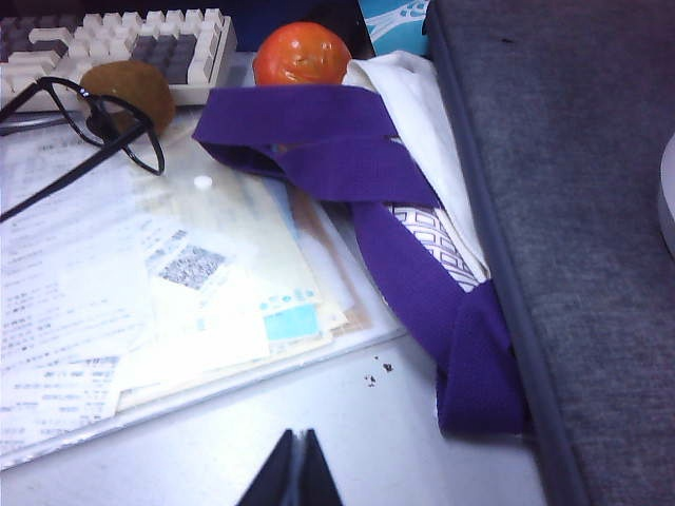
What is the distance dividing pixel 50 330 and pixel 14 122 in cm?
27.1

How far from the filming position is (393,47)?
43.1 centimetres

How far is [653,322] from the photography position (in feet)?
0.618

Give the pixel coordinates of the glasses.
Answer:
(100, 120)

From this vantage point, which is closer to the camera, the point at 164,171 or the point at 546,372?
the point at 546,372

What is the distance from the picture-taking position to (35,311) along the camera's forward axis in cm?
25.3

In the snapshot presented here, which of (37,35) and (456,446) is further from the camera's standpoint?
(37,35)

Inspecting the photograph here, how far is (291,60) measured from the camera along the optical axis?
35.8 centimetres

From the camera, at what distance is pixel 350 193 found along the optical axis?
256 mm

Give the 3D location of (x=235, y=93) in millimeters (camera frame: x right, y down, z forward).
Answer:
(-65, -95, 288)

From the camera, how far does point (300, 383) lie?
0.229 m

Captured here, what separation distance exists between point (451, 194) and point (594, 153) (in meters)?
0.077

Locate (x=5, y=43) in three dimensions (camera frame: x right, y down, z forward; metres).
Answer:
(-0.322, -0.198, 0.455)

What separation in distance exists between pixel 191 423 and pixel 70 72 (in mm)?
361

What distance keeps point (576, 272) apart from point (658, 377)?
5.0cm

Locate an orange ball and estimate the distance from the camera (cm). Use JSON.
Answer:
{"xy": [303, 54], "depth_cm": 35.8}

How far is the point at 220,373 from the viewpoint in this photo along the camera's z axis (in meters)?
0.226

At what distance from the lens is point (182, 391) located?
0.221 meters

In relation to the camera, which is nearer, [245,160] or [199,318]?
[199,318]
